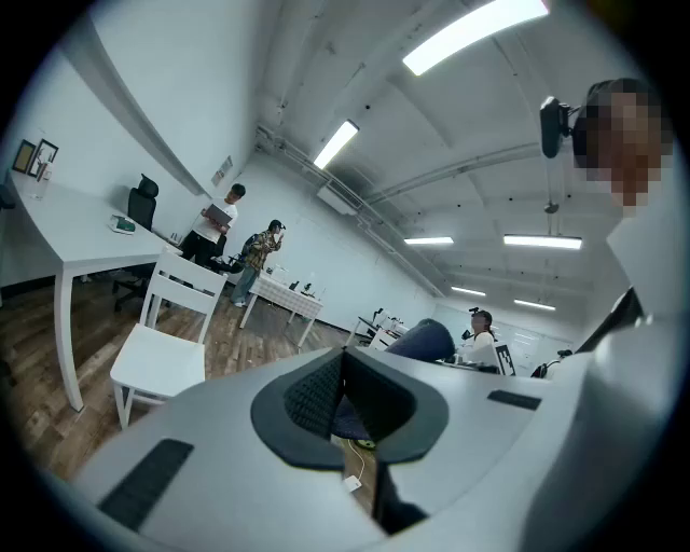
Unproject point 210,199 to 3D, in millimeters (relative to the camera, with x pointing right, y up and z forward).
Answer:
(-2493, 1370, 2438)

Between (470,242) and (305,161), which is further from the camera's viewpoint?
(470,242)

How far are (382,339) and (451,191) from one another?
284.2 centimetres

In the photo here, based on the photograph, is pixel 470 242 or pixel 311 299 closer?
pixel 311 299

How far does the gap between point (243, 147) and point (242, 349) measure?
3.316 meters

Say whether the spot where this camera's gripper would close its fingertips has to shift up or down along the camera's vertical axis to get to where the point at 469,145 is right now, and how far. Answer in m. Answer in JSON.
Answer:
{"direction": "up", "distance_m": 1.710}

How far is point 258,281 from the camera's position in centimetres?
184.2

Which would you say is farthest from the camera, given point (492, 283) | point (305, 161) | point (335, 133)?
point (492, 283)

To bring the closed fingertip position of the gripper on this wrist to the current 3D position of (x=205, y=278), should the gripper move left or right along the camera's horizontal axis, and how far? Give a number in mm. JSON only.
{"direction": "left", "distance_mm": 683}

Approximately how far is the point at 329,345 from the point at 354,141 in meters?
3.649

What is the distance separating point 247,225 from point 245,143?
1623 mm

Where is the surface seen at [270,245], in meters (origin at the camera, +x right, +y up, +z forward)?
(-1.167, 0.434, 2.488)

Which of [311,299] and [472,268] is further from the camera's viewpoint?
[472,268]

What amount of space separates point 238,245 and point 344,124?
290.5cm

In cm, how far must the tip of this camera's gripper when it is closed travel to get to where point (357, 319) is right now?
465.8

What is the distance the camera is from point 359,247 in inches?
171.95

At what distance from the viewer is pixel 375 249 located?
462.9 centimetres

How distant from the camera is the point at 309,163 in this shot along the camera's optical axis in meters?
2.961

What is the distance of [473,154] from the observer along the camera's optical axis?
1542mm

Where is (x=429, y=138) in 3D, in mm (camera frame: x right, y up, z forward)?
(1194, 1830, 1689)

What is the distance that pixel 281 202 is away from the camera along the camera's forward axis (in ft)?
10.946

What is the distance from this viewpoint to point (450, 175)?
1.987m

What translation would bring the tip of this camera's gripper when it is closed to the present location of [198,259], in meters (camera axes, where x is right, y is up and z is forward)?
(-1.828, 0.216, 1.560)

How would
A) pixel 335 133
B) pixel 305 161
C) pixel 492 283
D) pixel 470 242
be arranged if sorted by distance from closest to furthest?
pixel 335 133
pixel 305 161
pixel 470 242
pixel 492 283

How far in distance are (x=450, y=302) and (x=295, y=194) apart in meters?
6.374

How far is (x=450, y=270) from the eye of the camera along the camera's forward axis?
5378 mm

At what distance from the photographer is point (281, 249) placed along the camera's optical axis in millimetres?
3456
